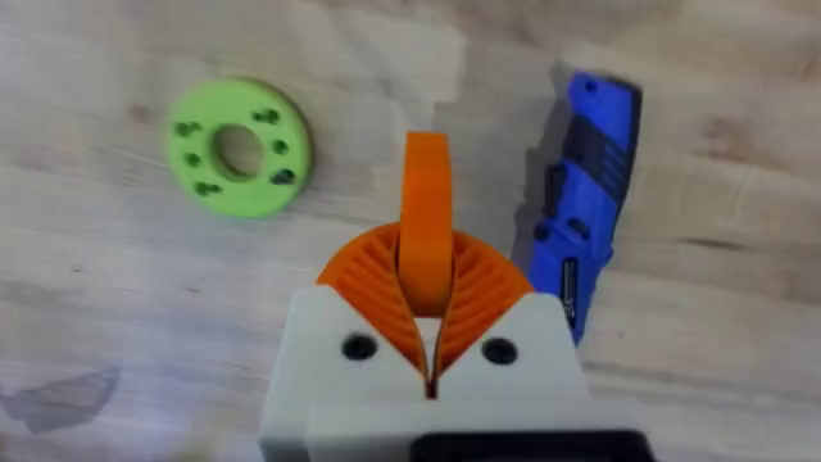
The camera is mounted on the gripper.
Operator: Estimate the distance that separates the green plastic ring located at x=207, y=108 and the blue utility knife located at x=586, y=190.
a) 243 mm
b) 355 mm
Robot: a
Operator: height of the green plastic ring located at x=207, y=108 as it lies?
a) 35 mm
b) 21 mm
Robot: b
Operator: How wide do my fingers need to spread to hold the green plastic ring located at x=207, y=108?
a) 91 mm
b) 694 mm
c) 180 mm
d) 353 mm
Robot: a
